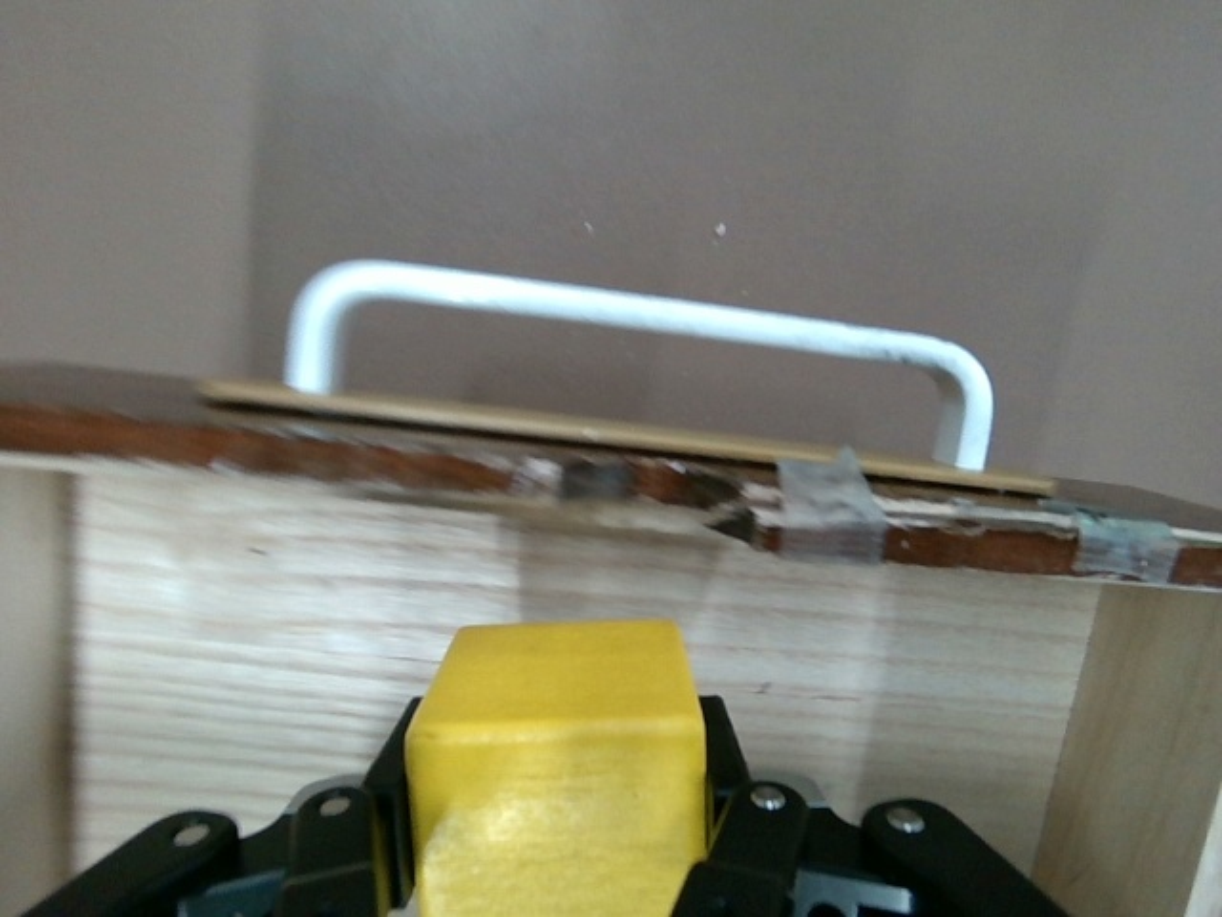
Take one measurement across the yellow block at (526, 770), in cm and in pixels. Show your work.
Physical span ~ 5.0 cm
Endpoints: (410, 774), (704, 766)
Span in the image = sqrt((704 - 410)**2 + (774 - 766)**2) = 294 px
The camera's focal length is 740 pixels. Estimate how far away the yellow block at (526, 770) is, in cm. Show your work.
Depth = focal length * physical span / span in the image = 740 * 5.0 / 294 = 12.6 cm
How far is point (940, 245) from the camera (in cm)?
31.3
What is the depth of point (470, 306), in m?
0.30
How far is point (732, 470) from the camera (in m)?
0.15
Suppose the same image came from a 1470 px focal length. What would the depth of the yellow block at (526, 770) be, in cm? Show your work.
Depth = focal length * physical span / span in the image = 1470 * 5.0 / 294 = 25.0 cm
